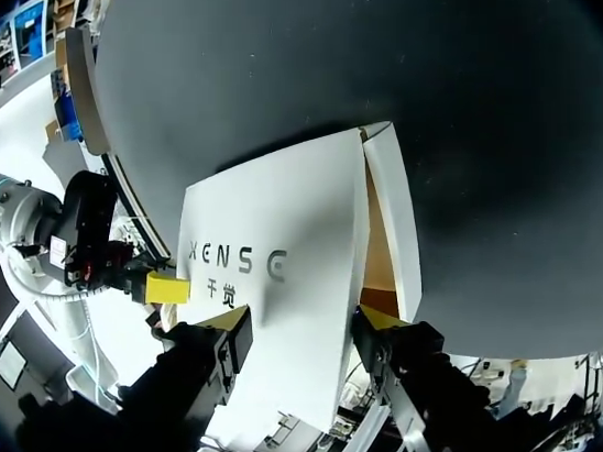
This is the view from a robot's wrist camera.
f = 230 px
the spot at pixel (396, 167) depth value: 11 centimeters.
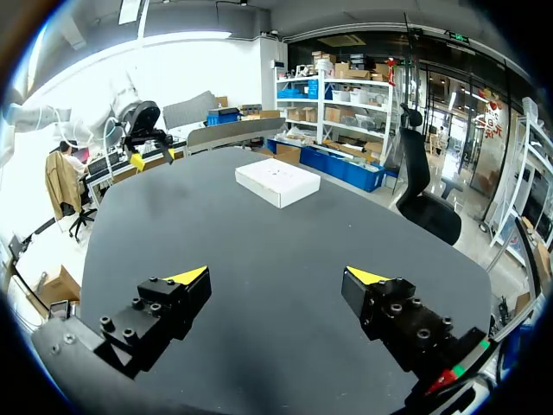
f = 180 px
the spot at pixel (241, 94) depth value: 313 centimeters.
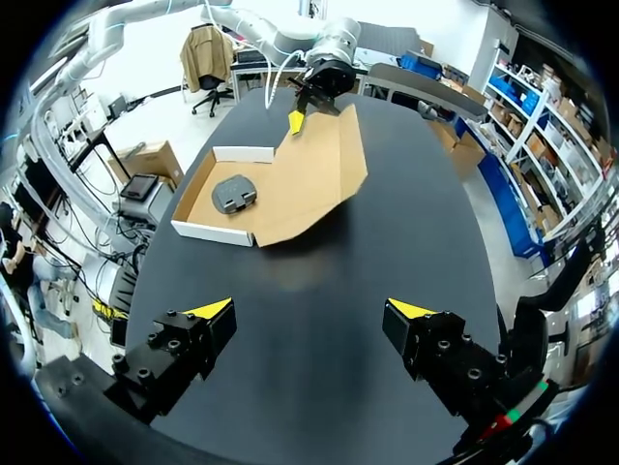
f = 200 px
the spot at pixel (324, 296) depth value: 28 centimeters.
